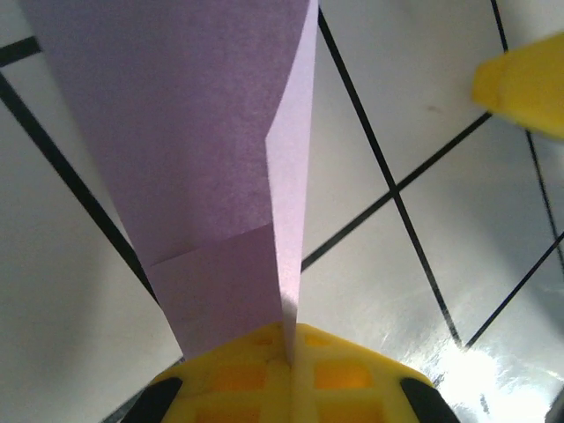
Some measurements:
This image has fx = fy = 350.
### So how far away from us is the surface at column 388, row 273 in this picture?
about 154 mm

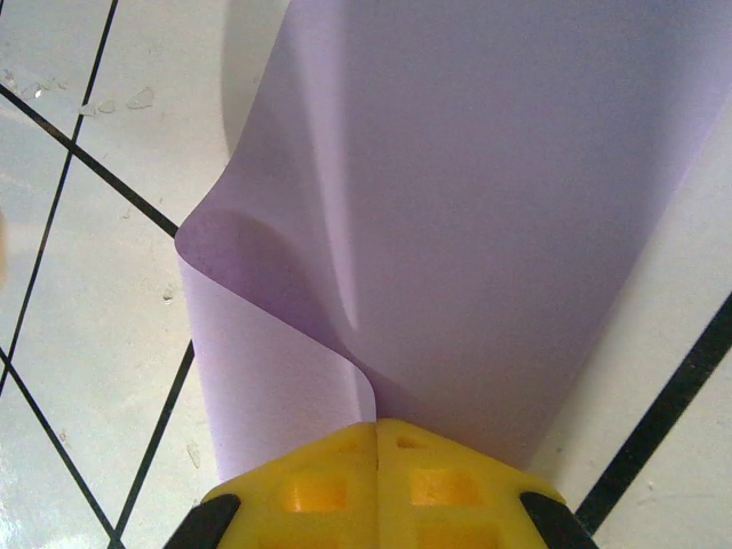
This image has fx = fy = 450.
### So how far away from us is the surface at column 286, row 356 in this picture?
about 109 mm

